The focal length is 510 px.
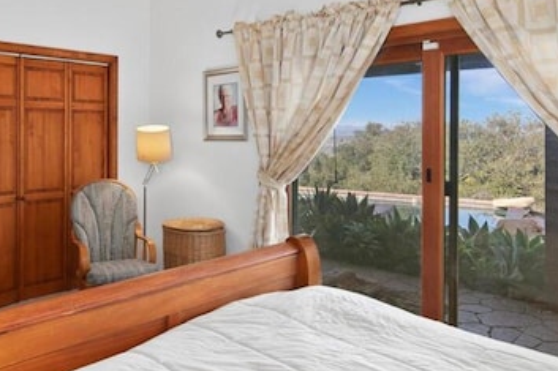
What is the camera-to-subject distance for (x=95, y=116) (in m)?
4.16

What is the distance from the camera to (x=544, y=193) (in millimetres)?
2825

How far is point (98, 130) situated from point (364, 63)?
91.8 inches

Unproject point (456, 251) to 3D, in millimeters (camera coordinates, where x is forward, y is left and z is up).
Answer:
(3086, -980, -362)

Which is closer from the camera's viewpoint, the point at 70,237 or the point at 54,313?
the point at 54,313

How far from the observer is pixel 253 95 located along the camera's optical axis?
3.62 m

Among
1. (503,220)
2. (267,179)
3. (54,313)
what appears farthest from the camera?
(267,179)

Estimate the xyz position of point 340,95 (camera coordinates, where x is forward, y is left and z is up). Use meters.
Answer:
(3.20, -0.37, 0.57)

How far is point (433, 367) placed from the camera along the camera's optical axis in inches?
61.3

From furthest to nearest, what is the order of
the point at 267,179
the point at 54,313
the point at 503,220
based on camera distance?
the point at 267,179 → the point at 503,220 → the point at 54,313

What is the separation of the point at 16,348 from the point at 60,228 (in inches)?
112

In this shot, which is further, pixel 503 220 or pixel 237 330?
pixel 503 220

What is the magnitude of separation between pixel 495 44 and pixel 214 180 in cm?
224

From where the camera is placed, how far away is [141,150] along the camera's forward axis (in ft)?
13.1

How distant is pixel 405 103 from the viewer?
3.20 meters

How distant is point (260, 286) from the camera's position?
2226 mm

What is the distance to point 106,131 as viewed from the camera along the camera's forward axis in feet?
13.9

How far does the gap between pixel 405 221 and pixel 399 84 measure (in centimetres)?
84

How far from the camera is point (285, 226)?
363 centimetres

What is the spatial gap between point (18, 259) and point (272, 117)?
221 cm

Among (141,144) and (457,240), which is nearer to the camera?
(457,240)

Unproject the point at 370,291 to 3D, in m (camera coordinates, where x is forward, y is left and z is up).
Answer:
(3.45, -0.57, -0.67)

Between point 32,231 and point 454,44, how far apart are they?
3.23m
